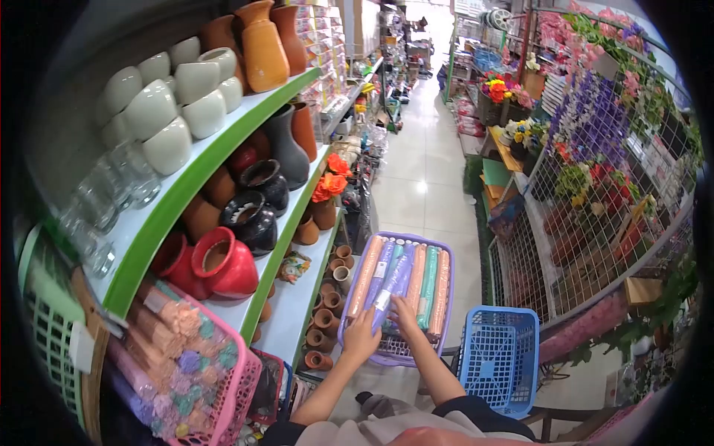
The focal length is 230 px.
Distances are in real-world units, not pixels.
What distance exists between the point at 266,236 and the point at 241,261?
11.9 cm

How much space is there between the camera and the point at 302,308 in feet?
2.885

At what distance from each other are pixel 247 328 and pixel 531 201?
1474 mm

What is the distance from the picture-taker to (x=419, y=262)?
2.511ft

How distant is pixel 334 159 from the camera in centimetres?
90.2

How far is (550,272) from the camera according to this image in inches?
31.47

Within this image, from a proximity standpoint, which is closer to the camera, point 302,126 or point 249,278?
point 249,278

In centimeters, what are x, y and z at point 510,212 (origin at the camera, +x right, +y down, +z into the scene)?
(95.6, -5.5, 124.1)

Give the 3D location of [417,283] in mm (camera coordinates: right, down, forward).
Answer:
(184, 207, 723)

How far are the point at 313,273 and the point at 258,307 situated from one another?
47.6 centimetres

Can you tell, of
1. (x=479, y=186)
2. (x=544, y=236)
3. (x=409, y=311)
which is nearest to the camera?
(x=409, y=311)

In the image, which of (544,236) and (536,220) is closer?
(544,236)

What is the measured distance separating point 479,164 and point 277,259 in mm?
2020

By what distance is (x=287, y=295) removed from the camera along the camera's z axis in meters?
0.921

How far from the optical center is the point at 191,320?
0.886 ft

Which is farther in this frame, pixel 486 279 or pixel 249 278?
pixel 486 279

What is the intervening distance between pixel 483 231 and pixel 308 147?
5.581 ft

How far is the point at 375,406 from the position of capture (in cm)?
91.8

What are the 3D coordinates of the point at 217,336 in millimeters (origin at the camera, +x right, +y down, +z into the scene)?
(-286, 229, 340)

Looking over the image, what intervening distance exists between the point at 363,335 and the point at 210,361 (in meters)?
0.342

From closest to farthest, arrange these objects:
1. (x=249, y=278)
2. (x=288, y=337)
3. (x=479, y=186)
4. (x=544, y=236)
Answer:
1. (x=249, y=278)
2. (x=288, y=337)
3. (x=544, y=236)
4. (x=479, y=186)

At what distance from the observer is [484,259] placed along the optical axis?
5.386 feet

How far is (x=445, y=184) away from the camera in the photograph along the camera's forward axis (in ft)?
7.176
